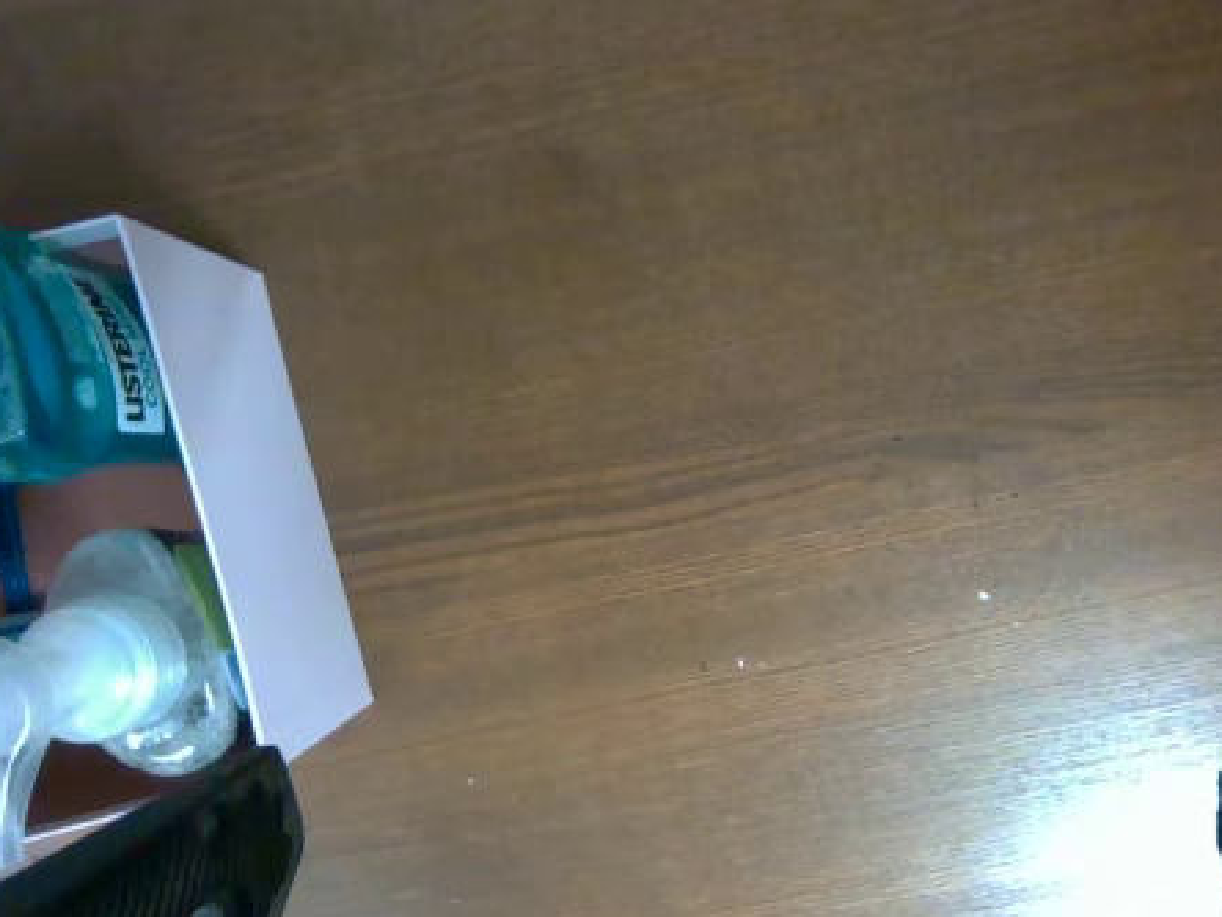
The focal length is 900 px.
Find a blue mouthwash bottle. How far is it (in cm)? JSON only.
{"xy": [1, 340], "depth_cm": 24.5}
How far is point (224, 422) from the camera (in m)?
0.32
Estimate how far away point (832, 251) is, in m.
0.38
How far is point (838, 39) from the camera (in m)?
0.38
